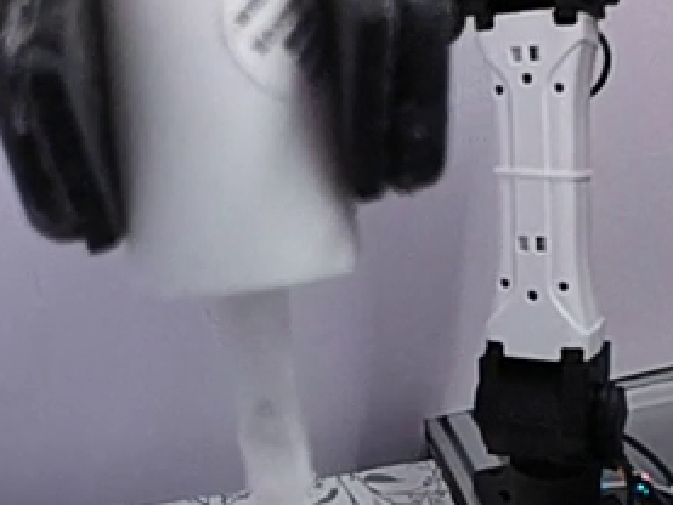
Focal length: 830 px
(1) Under 1000 millimeters from the camera, the spot at (397,443)?
A: Yes
B: No
Solution: A: Yes
(2) What's the depth to the spot at (103,275)?
A: 664 millimeters
B: 418 millimeters
C: 263 millimeters
Solution: A: 664 millimeters
(3) Can you tell if the spot at (632,479) is more than 1000 millimeters away from the camera?
A: No
B: Yes
Solution: A: No
(4) How far does the spot at (457,498) lie from the point of view of this shot?
A: 605 millimeters
B: 899 millimeters
Solution: A: 605 millimeters
(5) what is distance between the spot at (457,498) and the spot at (632,479)
A: 277 millimeters
B: 134 millimeters
C: 1191 millimeters
D: 575 millimeters
Solution: B: 134 millimeters
